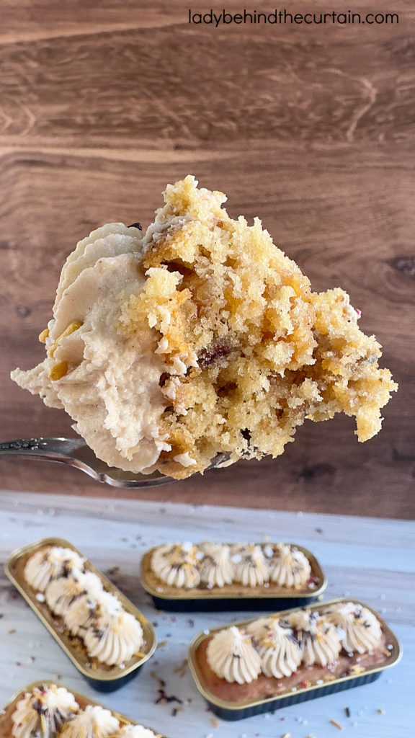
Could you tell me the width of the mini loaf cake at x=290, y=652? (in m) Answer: ~0.050 metres.
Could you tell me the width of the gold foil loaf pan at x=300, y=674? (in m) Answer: ~0.062 metres.
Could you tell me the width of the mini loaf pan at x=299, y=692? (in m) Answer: ~0.062 metres.
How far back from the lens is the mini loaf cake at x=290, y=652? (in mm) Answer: ~632 millimetres.
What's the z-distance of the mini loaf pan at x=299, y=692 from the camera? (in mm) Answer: ~618 millimetres.
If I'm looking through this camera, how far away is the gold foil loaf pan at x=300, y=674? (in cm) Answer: ~62.7 centimetres.
